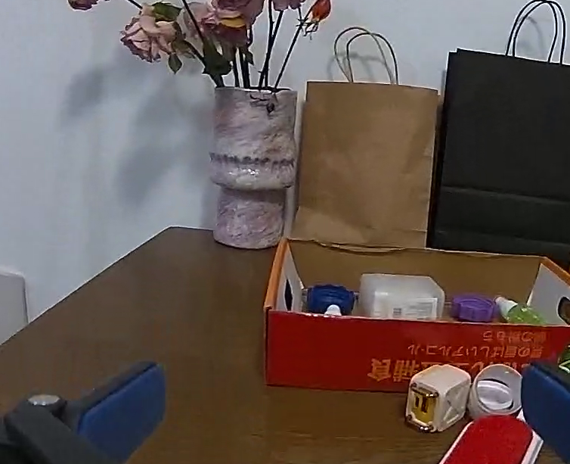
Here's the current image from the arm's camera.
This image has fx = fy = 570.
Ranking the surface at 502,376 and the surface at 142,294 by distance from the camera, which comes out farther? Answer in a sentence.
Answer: Between the surface at 502,376 and the surface at 142,294, the one lying at greater depth is the surface at 142,294.
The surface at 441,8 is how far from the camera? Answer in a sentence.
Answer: From the lens, the surface at 441,8 is about 82.6 cm away.
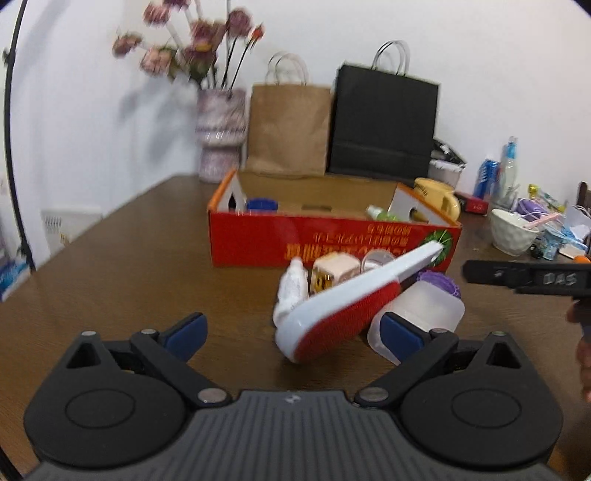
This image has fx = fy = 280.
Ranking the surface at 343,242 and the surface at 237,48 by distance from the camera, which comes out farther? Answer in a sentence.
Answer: Between the surface at 343,242 and the surface at 237,48, the one lying at greater depth is the surface at 237,48.
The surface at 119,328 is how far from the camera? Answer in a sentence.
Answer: From the lens, the surface at 119,328 is about 21.2 cm away.
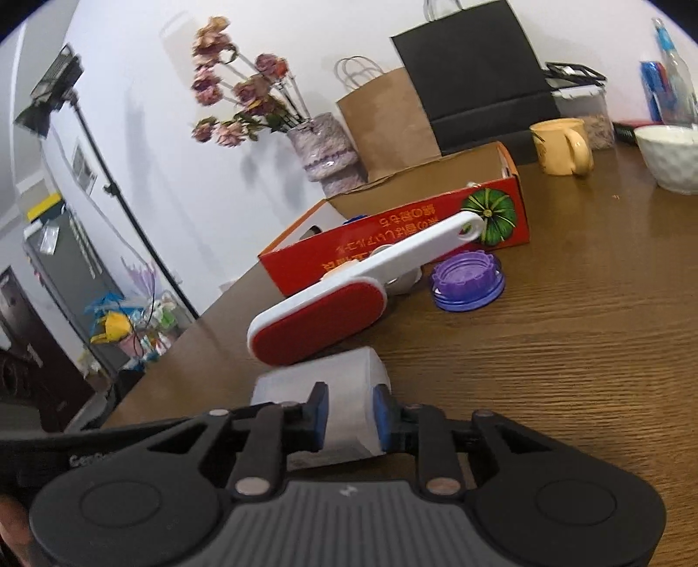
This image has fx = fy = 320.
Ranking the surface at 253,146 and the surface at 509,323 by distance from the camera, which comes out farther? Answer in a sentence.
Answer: Between the surface at 253,146 and the surface at 509,323, the one lying at greater depth is the surface at 253,146.
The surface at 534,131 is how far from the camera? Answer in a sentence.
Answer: From the lens, the surface at 534,131 is about 37.7 cm away.
